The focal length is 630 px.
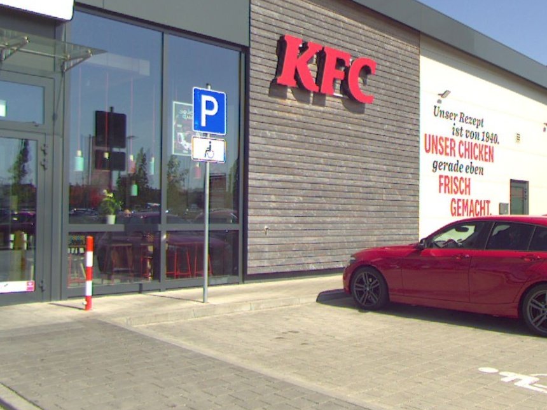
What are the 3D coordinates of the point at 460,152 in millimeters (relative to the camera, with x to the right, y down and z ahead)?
(5048, -1348, 16621)

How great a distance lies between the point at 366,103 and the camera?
13.6m

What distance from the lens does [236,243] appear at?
36.9 ft

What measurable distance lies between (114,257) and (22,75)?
6.78 m

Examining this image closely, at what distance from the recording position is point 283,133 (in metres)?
11.8

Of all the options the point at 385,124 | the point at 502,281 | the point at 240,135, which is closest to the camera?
the point at 502,281

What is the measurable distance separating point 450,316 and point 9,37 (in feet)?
22.6

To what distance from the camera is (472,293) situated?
8060 mm

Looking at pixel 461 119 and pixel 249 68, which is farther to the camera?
pixel 461 119

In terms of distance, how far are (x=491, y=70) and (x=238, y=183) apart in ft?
33.6

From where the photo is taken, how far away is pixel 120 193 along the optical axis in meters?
41.8

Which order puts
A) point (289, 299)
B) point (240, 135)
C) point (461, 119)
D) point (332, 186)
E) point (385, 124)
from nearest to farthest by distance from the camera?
point (289, 299) < point (240, 135) < point (332, 186) < point (385, 124) < point (461, 119)

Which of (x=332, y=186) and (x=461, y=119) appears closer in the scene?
(x=332, y=186)

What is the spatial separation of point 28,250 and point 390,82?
889cm

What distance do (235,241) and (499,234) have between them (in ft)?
15.7

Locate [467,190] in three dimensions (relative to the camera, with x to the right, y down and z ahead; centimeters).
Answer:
(530, -38, 1690)

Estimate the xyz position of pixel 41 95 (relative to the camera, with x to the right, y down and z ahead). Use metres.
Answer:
(-3.20, -1.46, 8.79)

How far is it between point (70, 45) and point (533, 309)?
6.92 metres

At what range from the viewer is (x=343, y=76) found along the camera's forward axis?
41.8ft

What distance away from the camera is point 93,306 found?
26.8 ft

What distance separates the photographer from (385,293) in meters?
9.06

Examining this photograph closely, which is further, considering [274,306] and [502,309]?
[274,306]

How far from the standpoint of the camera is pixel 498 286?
778cm
